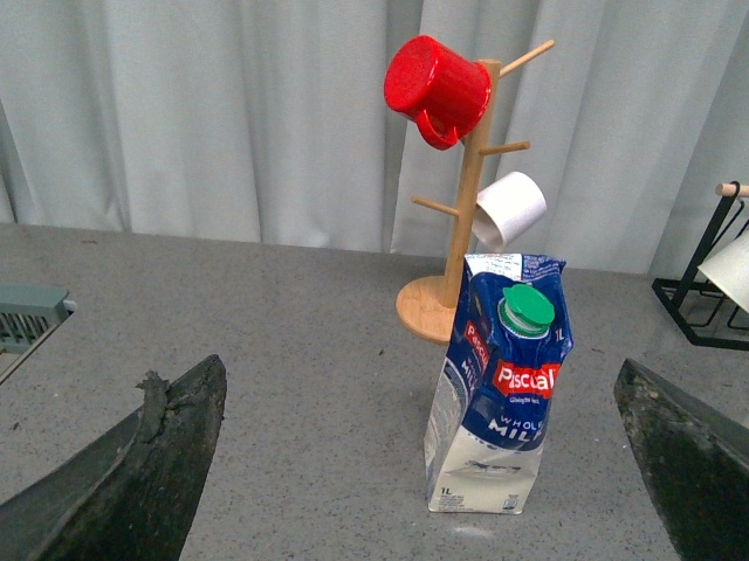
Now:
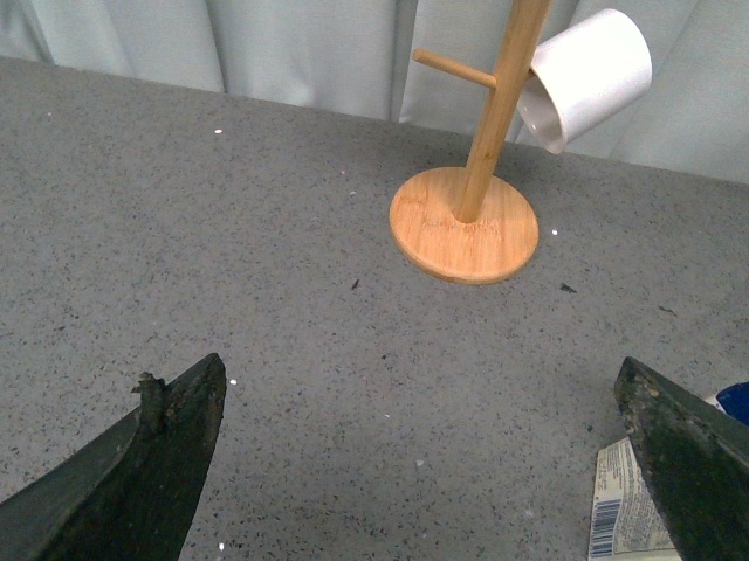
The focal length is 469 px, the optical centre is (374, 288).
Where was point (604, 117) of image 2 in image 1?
[525, 228]
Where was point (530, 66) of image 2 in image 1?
[476, 202]
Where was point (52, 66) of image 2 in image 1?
[132, 234]
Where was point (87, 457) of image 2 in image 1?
on the gripper
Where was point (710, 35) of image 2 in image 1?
[579, 183]
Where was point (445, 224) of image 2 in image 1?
[436, 310]
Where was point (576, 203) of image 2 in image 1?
hidden
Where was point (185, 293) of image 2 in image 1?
[262, 366]
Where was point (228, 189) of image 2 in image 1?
[278, 301]
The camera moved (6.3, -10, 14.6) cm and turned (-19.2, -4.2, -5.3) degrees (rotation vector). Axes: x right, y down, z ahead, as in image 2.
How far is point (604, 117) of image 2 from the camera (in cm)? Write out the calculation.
In image 1: (525, 228)
Lens distortion: small
With the camera's turn undone = (525, 228) rotated by (19.2, 4.2, 5.3) degrees = (596, 69)
Shift in y = 69 - 117 = -48 px
Pixels from centre = 69 - 288 = -219 px
Depth = (focal length · move down - pixels from centre · move ahead) / shift = (469 · (-10) - (-219) · 14.6) / (-48) = (-4690 - (-3197.4)) / (-48) = -1492.6 / (-48) = 31.1 cm
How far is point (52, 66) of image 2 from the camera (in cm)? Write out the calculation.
In image 1: (132, 234)
Lens distortion: small
With the camera's turn undone = (132, 234) rotated by (19.2, 4.2, 5.3) degrees = (165, 44)
Shift in x = 165 - 52 = 113 px
Pixels from centre = 165 - 374 = -209 px
Depth = (focal length · move right - pixels from centre · move ahead) / shift = (469 · 6.3 - (-209) · 14.6) / 113 = (2954.7 - (-3051.4)) / 113 = 6006.1 / 113 = 53.2 cm
